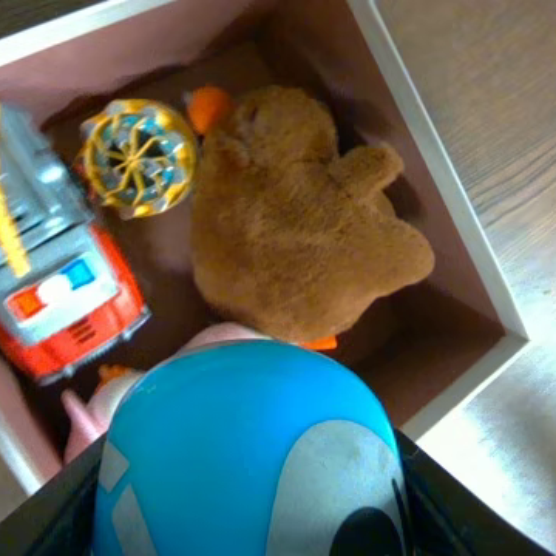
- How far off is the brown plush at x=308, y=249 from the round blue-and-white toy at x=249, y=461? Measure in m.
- That's roughly 0.141m.
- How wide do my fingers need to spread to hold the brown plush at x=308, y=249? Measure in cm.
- Close to 9.0cm.
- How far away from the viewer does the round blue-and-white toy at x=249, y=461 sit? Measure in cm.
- The camera is 6.9cm from the round blue-and-white toy at x=249, y=461.
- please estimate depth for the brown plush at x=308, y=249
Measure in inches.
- Depth: 8.0in.
